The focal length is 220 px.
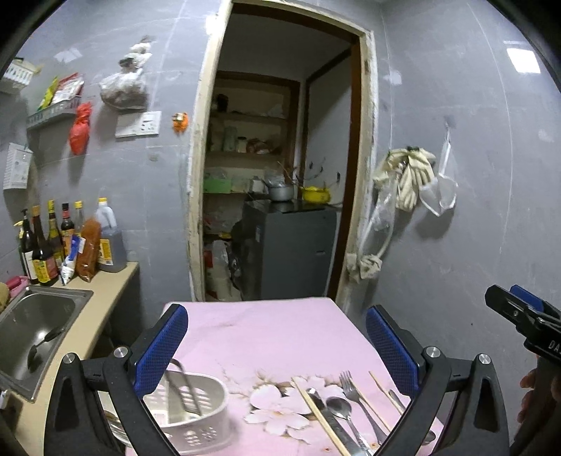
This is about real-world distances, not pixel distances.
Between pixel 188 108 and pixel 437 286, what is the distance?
1095 mm

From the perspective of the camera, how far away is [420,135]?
658mm

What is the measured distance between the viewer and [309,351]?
404 mm

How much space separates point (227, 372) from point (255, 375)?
0.163 ft

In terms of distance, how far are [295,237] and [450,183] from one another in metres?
0.893

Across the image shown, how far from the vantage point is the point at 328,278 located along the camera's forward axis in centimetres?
147.9

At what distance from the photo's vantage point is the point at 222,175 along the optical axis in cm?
189.6

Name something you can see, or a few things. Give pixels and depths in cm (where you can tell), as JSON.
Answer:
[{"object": "fork", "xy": [349, 388], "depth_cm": 30.9}, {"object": "steel sink", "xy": [35, 326]}, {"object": "white slotted utensil basket", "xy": [196, 417]}, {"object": "pink flowered tablecloth", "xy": [267, 337], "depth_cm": 43.2}, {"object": "spoon", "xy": [339, 409], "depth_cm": 26.3}, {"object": "open doorway", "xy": [281, 158], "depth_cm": 198.9}]

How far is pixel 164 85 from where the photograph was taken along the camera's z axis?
51.9 centimetres

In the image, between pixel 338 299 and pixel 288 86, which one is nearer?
pixel 338 299

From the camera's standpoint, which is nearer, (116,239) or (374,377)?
(374,377)

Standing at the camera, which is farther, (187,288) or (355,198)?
(355,198)

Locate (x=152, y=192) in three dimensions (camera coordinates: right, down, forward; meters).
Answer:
(-0.428, -0.177, 0.637)

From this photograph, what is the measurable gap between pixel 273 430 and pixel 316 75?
214.1 cm

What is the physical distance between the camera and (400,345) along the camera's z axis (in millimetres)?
70

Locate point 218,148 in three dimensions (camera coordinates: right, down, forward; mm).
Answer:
(-539, -872, 1787)

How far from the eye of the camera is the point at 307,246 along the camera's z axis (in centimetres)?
131.8

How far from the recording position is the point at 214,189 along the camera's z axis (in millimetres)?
1767
